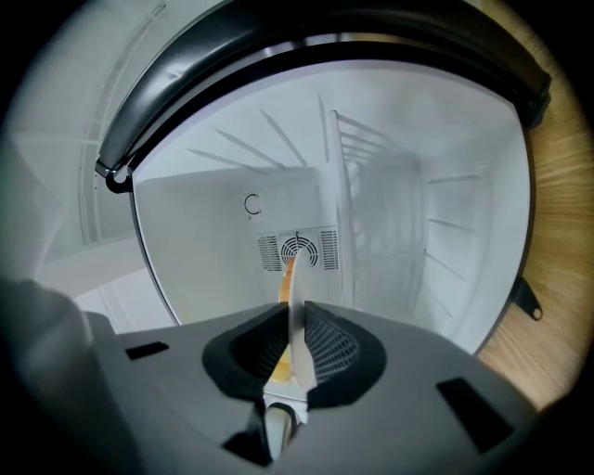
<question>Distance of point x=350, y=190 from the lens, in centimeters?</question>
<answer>Looks like 24.5 cm.</answer>
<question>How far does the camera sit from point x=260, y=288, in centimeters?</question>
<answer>Close to 35.0 cm.</answer>
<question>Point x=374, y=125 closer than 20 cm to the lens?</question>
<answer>Yes.</answer>
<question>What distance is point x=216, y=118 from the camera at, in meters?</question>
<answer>Estimated at 0.073 m.</answer>
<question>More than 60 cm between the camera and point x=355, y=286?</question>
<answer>No.</answer>
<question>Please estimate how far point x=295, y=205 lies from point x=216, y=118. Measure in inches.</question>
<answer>They're about 8.3 in apart.</answer>
